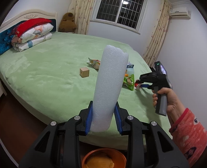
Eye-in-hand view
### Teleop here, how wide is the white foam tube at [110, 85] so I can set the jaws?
0.031 m.

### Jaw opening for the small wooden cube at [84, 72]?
0.045 m.

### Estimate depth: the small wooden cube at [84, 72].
0.348 m.

